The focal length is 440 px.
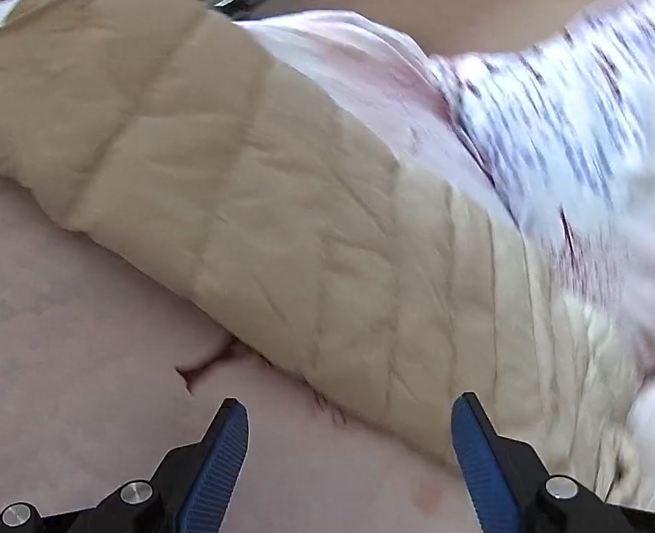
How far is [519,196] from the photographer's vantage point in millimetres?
395

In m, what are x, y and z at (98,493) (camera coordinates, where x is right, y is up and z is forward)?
(-0.064, -0.060, 0.096)

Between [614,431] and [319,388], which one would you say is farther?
[614,431]

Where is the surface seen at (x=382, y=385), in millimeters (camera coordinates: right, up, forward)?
(22, -48, 172)

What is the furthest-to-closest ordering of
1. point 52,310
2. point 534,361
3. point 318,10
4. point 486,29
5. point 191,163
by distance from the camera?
point 318,10, point 486,29, point 534,361, point 191,163, point 52,310

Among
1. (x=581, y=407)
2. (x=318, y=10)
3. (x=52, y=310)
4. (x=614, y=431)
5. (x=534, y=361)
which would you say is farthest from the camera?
(x=318, y=10)

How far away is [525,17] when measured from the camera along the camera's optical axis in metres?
0.423

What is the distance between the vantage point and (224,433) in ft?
0.306

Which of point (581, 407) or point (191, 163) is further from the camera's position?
point (581, 407)

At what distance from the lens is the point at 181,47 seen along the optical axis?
158 millimetres

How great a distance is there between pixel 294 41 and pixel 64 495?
0.269 metres

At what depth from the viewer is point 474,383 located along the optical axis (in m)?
0.207

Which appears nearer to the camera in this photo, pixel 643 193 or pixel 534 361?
pixel 534 361

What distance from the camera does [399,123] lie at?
0.312 meters

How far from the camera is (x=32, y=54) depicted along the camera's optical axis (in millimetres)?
112

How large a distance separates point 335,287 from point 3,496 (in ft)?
0.448

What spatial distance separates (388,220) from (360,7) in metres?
0.460

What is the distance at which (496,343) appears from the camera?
0.233 meters

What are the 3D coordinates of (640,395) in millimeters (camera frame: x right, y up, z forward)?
(417, -167, 457)

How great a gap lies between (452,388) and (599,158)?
0.996ft

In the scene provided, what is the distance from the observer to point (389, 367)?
17.6 cm

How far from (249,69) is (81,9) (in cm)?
8.4

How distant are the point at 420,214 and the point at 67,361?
184 mm
